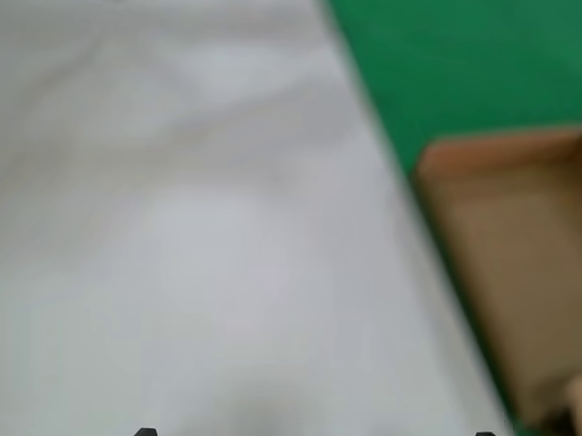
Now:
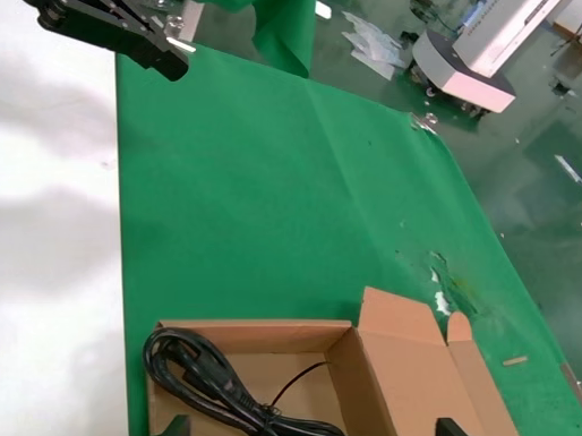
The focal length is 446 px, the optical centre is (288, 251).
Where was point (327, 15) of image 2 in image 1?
out of view
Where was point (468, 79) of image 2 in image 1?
out of view
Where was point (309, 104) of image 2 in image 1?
out of view
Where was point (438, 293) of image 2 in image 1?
out of view
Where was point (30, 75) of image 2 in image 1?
[254, 2]
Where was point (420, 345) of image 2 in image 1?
out of view
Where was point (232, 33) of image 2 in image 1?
out of view
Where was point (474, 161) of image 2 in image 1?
out of view
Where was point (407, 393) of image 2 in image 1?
out of view
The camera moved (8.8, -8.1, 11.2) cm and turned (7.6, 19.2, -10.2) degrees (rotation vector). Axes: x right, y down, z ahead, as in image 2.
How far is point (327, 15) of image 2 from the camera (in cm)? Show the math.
Same point in image 1: out of view, so can't triangulate
Depth ≈ 311.6 cm
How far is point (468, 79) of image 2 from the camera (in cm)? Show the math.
Same point in image 1: out of view, so can't triangulate
Depth ≈ 279.6 cm
